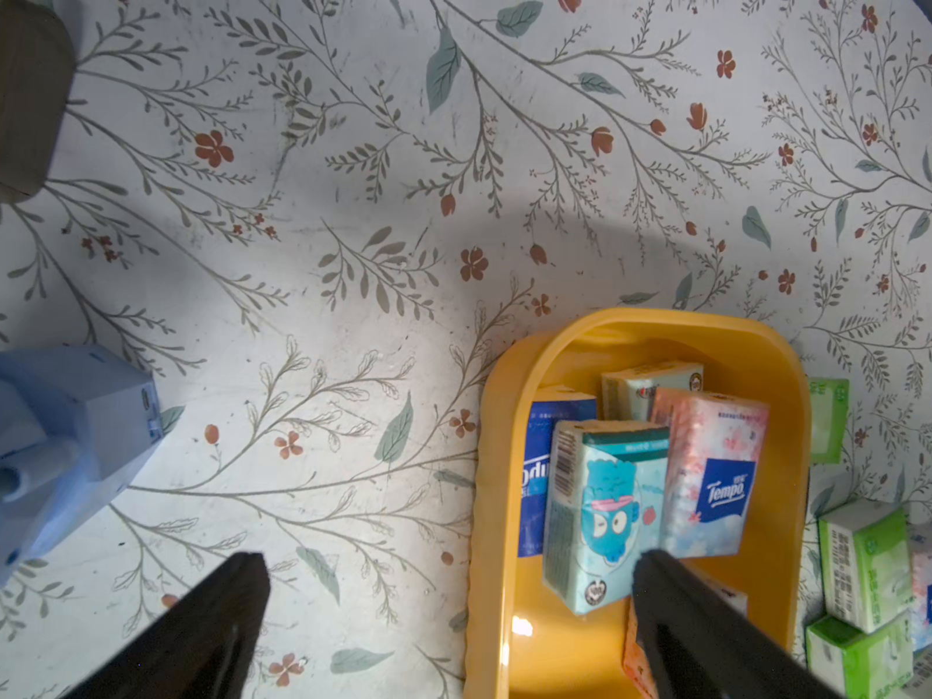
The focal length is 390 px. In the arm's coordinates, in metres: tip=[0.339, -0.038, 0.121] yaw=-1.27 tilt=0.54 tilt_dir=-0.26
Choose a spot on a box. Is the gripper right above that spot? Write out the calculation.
Box: pixel (861, 532)
Spot straight below the gripper: (379, 455)
Gap right in the picture ≈ 0.330 m
Gap up in the picture ≈ -0.073 m
Picture right, in the arm's axes = (cos(yaw), sin(yaw)) = (cos(-1.27), sin(-1.27)) = (0.296, -0.955)
Picture up, in the arm's axes = (-sin(yaw), cos(yaw)) = (0.955, 0.296)
Move = gap right × picture right + gap up × picture up = 0.330 × (0.296, -0.955) + (-0.073) × (0.955, 0.296) = (0.028, -0.337) m
New position = tip + move = (0.339, -0.038) + (0.028, -0.337) = (0.367, -0.375) m
Distance to move = √(0.028² + (-0.337)²) = 0.338 m
Lined up (within 0.02 m)? 0.338 ≥ 0.02, so no
